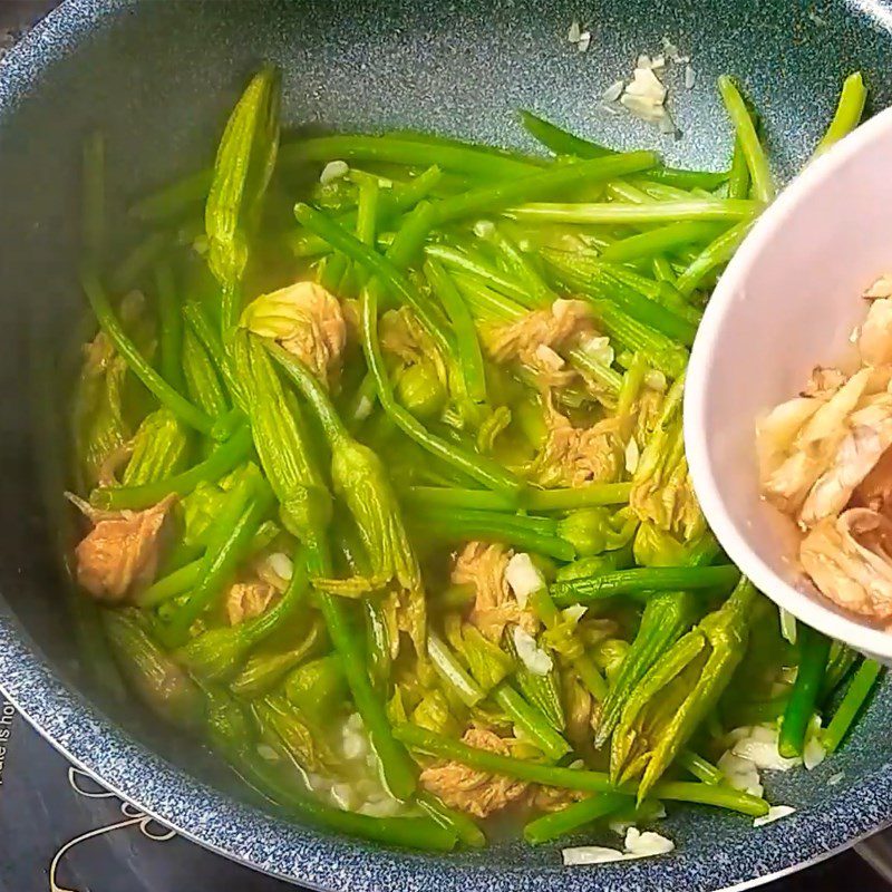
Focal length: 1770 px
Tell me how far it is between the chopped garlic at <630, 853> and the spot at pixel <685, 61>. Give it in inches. 9.5
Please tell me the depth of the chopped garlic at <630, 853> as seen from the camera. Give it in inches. 15.9
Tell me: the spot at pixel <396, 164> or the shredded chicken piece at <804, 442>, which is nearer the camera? shredded chicken piece at <804, 442>
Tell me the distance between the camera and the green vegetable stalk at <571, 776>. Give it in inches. 16.5
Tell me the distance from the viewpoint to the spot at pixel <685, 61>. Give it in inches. 20.6
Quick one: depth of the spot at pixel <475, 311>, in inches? 19.4
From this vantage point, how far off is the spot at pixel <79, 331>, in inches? 19.1
